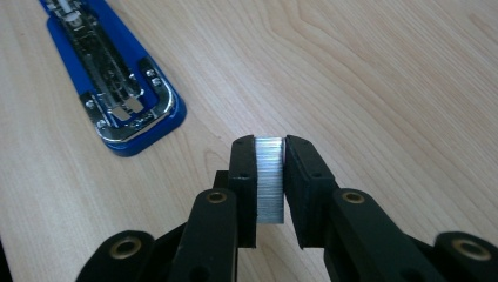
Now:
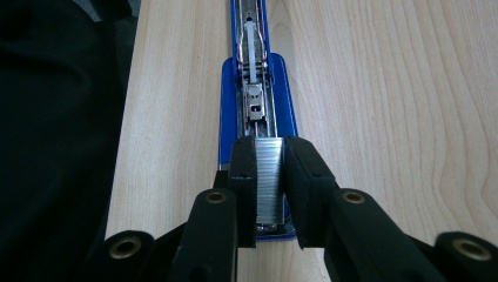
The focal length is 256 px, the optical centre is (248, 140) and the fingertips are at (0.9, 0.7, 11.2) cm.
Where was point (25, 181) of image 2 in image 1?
out of view
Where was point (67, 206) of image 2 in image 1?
out of view
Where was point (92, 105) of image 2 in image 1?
out of view
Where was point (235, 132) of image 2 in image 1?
[83, 65]
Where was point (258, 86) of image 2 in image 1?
[75, 13]
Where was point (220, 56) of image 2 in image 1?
[44, 23]
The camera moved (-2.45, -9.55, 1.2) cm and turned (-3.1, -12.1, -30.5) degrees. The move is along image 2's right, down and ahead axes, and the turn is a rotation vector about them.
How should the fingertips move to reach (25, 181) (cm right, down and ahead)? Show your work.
In image 1: out of view, so can't triangulate
Depth ≈ 19.3 cm
Right of the camera ≈ -17.0 cm
Down from the camera ≈ 3.1 cm
Offset = (right, down, depth) - fingertips = (-17.0, 3.1, 19.3) - (0.9, 0.7, 11.2) = (-17.9, 2.4, 8.1) cm
Between the fingers? no
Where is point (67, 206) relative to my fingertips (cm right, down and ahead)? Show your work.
In image 1: out of view, so can't triangulate
Depth ≈ 20.9 cm
Right of the camera = (x - centre x) · depth / focal length = (67 - 248) · 20.9 / 256 = -14.8 cm
Down from the camera = (y - centre y) · depth / focal length = (206 - 140) · 20.9 / 256 = 5.4 cm
Offset = (right, down, depth) - fingertips = (-14.8, 5.4, 20.9) - (0.9, 0.7, 11.2) = (-15.7, 4.7, 9.7) cm
Between the fingers? no
